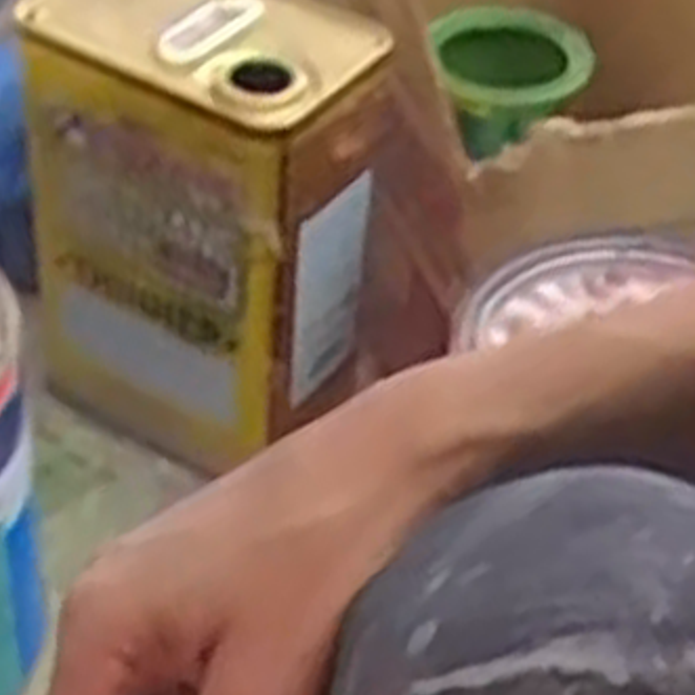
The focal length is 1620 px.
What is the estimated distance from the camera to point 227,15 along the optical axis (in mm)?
791

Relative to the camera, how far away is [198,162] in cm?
76.4

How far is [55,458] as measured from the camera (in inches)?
36.41

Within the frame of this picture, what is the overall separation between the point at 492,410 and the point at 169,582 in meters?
0.10

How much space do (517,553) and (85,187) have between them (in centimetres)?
50.6

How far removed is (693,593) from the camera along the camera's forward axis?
1.138ft

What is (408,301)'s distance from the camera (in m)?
0.90

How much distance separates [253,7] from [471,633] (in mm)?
504

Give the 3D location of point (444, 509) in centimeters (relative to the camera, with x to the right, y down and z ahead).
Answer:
(2.4, 4.1, 41.5)

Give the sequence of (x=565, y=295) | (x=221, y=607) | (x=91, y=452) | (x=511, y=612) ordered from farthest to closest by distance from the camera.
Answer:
1. (x=91, y=452)
2. (x=565, y=295)
3. (x=221, y=607)
4. (x=511, y=612)

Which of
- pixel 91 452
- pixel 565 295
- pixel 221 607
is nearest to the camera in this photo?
pixel 221 607

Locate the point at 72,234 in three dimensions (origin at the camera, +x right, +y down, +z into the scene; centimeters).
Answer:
(-14.4, -5.9, 84.2)

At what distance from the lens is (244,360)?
0.83 m

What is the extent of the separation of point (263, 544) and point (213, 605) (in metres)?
0.02

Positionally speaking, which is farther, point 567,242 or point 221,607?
point 567,242

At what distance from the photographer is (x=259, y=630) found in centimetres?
40.6

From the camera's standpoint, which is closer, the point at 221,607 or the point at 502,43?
the point at 221,607

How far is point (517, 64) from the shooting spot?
982 mm

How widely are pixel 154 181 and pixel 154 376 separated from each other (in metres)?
0.12

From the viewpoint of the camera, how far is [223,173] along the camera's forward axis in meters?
0.76

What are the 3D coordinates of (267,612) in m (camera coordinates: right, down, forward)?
(-0.020, 0.067, 0.407)

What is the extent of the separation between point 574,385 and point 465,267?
0.38 metres

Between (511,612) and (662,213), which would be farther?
(662,213)
